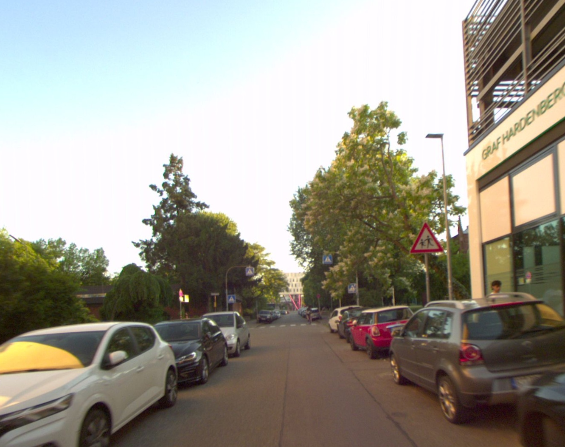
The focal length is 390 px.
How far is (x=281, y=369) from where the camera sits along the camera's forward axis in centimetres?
1035

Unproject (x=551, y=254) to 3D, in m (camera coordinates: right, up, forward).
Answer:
(24.87, -2.87, 34.99)

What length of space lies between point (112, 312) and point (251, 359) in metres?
28.0

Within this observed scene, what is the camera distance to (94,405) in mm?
3795

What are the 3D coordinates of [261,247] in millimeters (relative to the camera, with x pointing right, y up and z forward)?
(-3646, -4627, 70012)

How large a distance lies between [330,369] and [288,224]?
1621 inches

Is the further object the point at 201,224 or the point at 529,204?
the point at 201,224

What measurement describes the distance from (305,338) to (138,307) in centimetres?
2664

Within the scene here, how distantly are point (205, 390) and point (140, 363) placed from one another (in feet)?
9.43

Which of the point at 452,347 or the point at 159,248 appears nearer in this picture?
the point at 452,347

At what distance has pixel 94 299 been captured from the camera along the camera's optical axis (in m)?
44.7

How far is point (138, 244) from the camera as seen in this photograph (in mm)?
45376

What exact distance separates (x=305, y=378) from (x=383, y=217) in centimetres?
1568

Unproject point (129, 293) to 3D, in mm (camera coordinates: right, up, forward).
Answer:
(-14046, -6513, 35554)

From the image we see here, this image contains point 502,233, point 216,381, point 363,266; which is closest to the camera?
point 216,381

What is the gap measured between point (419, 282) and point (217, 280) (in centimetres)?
2290

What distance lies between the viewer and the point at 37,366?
5067mm

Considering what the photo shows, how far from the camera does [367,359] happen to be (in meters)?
11.3

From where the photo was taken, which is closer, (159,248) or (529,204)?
(529,204)

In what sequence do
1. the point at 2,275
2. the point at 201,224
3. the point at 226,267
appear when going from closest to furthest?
the point at 2,275 < the point at 226,267 < the point at 201,224

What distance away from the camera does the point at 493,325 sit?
4.46 metres

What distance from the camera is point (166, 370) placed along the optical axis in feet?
20.1

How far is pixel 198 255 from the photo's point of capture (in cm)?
4299
